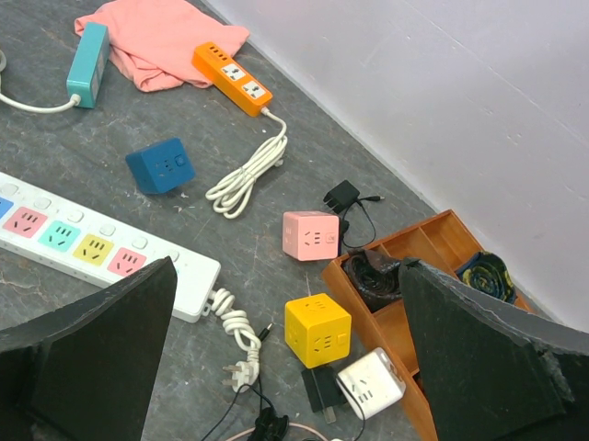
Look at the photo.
Input: After the wrist spins the camera half a turn around its viewing axis, where would the white plug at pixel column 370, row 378 be relative to the blue cube at pixel column 159, row 164: left or right?
Output: left
Input: If you crop this photo a little at a time from the bottom edge, which of the white plug or the blue cube at pixel column 159, row 164 gets cut off first?
Output: the white plug
Input: If the camera were pointing due north, would the blue cube at pixel column 159, row 164 be east or west of the white plug?
Output: west
